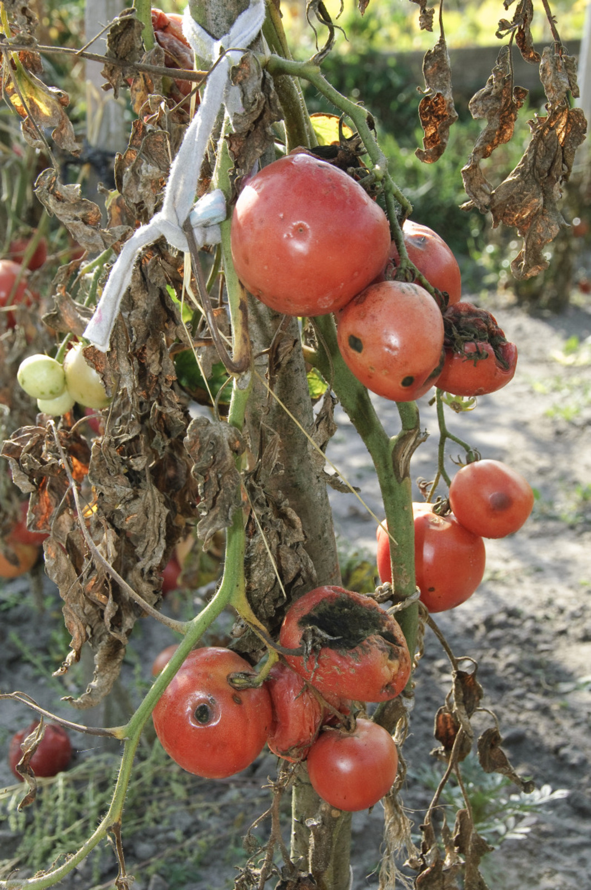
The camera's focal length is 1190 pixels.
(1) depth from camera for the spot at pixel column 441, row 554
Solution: 27.3 in
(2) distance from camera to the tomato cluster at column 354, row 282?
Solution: 20.4 in
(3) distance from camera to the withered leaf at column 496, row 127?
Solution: 24.3 in
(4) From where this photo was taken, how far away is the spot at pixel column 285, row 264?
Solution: 19.9 in
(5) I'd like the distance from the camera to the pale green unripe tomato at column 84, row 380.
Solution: 28.7 in
